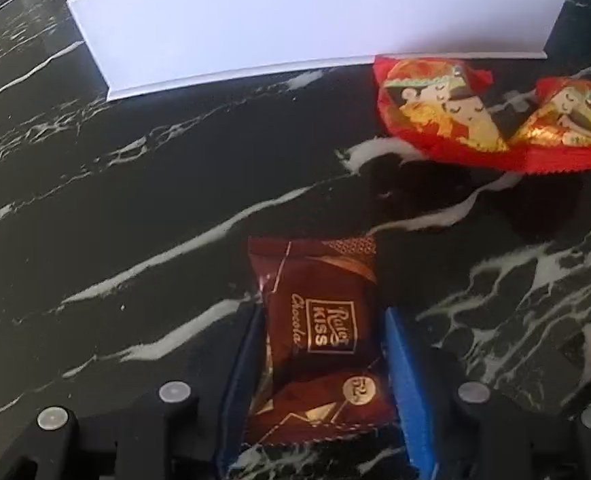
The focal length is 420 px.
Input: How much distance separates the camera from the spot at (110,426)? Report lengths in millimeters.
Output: 77 mm.
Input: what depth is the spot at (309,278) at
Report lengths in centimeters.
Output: 12.4 cm.
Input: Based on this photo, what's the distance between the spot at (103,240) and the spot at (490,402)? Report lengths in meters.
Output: 0.141 m.
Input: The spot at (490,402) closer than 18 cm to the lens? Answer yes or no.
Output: Yes.
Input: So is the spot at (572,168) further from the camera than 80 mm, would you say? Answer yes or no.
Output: Yes.
